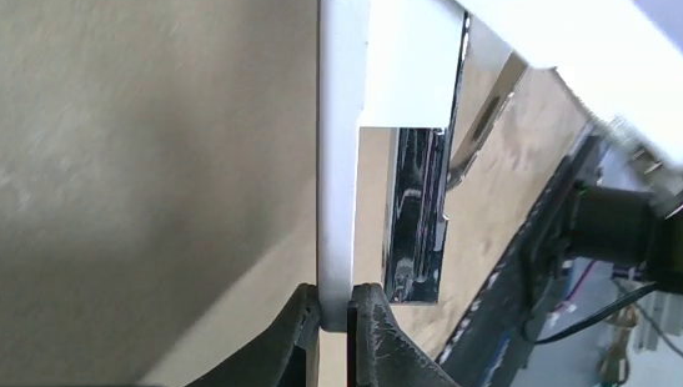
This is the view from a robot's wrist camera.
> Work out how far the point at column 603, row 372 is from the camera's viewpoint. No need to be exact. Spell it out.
Seven hundred eighty-seven millimetres.
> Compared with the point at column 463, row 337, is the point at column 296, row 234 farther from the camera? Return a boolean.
False
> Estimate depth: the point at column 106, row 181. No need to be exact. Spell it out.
One hundred twenty-one millimetres.
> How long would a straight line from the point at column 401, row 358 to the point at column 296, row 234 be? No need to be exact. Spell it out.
Ninety-one millimetres.
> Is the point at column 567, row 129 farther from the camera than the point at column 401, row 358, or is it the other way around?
The point at column 567, row 129.
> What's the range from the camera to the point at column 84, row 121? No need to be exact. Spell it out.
One hundred fifteen millimetres.
